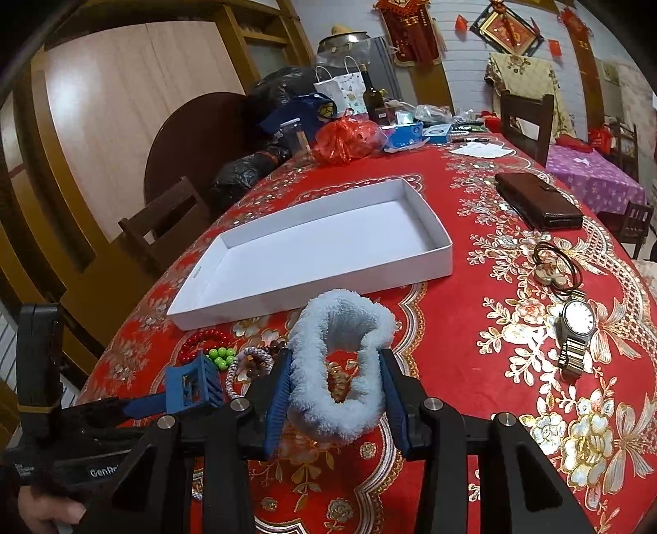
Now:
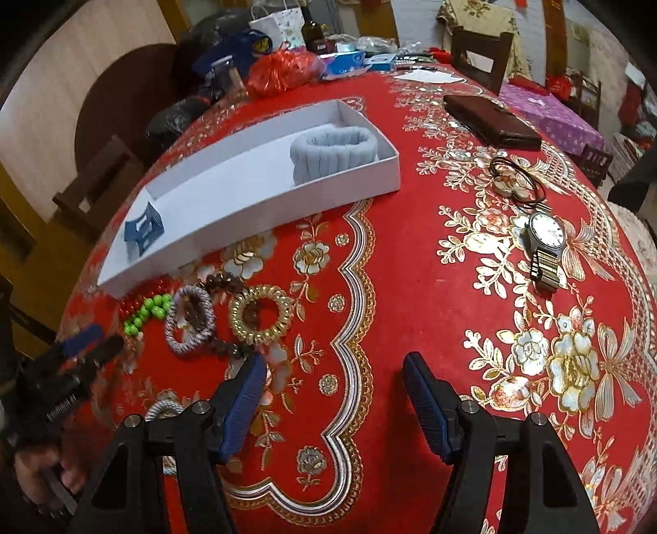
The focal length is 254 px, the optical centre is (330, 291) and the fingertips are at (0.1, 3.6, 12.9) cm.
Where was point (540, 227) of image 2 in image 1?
[573, 316]
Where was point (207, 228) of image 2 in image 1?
[275, 292]
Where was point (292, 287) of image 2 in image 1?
[348, 364]
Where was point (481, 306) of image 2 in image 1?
[510, 393]
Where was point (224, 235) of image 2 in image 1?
[292, 303]
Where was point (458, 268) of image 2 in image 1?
[494, 357]
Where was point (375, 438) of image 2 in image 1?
[398, 499]
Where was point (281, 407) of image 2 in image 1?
[323, 463]
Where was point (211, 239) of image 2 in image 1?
[277, 302]
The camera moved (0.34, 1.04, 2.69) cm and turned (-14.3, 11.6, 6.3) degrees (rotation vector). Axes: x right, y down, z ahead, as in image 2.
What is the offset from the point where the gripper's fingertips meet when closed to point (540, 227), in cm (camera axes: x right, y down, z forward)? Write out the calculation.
Match in image 1: (573, 316)
Lens distortion: too large to triangulate
Depth by eye ~ 13.4 cm
Right of the camera ~ 15.5 cm
Down from the camera ~ -4.7 cm
From the fingertips = (right, down, depth) - fingertips = (15.5, -4.7, 13.4) - (0.1, 3.6, 12.9) = (15.4, -8.3, 0.5) cm
Between the fingers? no
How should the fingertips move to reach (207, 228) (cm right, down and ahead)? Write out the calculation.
Match in image 1: (275, 292)
Lens distortion: too large to triangulate
Depth by eye ~ 18.4 cm
Right of the camera ~ -9.9 cm
Down from the camera ~ -5.2 cm
From the fingertips = (right, down, depth) - fingertips = (-9.9, -5.2, 18.4) - (0.1, 3.6, 12.9) = (-10.0, -8.8, 5.5) cm
Between the fingers? no
